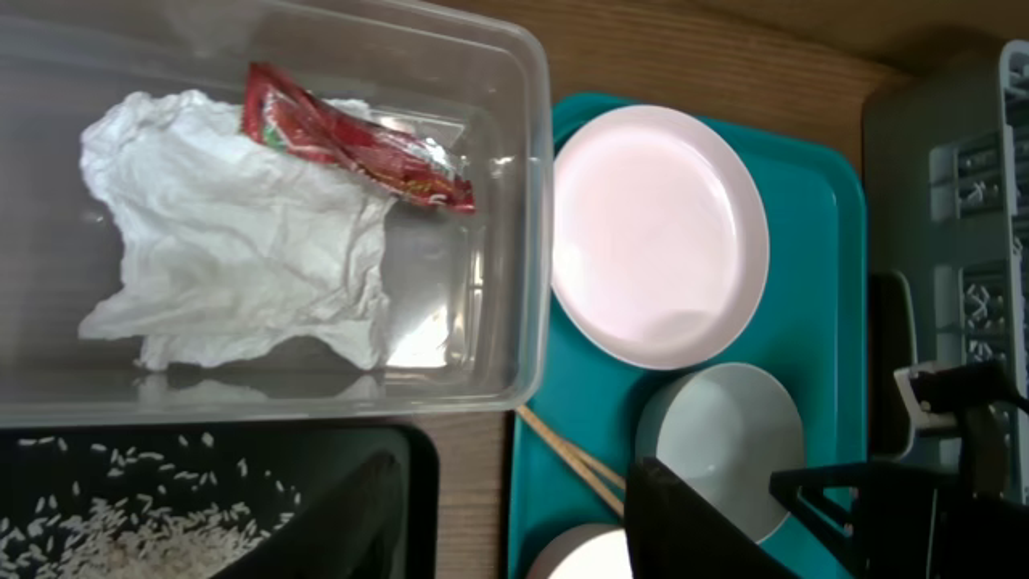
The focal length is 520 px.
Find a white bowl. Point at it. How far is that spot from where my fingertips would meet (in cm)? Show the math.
Where the fingertips would meet: at (510, 476), depth ~ 9.5 cm
White bowl: at (660, 209), depth ~ 38.7 cm
Ahead = object depth - fingertip depth = 38.7 - 9.5 = 29.2 cm
Right of the fingertips ~ 10.8 cm
Down from the fingertips ~ -9.4 cm
Total distance = sqrt(ahead**2 + right**2 + down**2) = sqrt(29.2**2 + 10.8**2 + (-9.4)**2) = 32.5 cm
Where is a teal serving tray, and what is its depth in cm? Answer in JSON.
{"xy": [801, 340], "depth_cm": 42.6}
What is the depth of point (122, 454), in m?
0.271
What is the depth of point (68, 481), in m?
0.264
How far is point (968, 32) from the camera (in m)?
0.441
